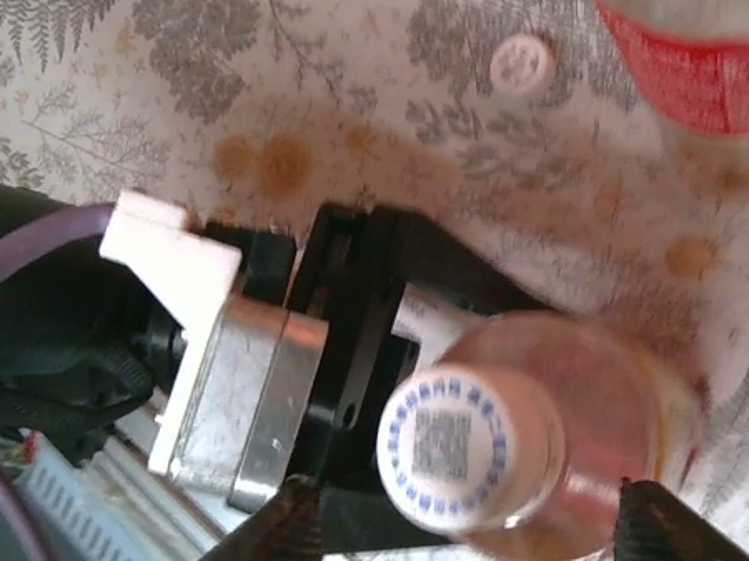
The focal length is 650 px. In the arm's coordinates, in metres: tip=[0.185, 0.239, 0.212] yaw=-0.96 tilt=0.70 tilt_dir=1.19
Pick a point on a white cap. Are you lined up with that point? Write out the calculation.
White cap: at (470, 451)
Spot straight below the gripper: (512, 493)
Offset right in the picture ~ -0.007 m
Offset up in the picture ~ 0.007 m
Picture right, in the arm's axes = (cos(yaw), sin(yaw)) = (cos(-0.96), sin(-0.96)) = (0.574, -0.819)
Picture up, in the arm's axes = (-sin(yaw), cos(yaw)) = (0.819, 0.574)
Move = offset right * picture right + offset up * picture up = -0.007 * (0.574, -0.819) + 0.007 * (0.819, 0.574) = (0.002, 0.010) m
New position = tip + move = (0.185, 0.239) + (0.002, 0.010) = (0.187, 0.249) m
Length of the move = sqrt(0.002**2 + 0.010**2) = 0.010 m
Lined up (within 0.02 m)? 0.010 < 0.02, so yes
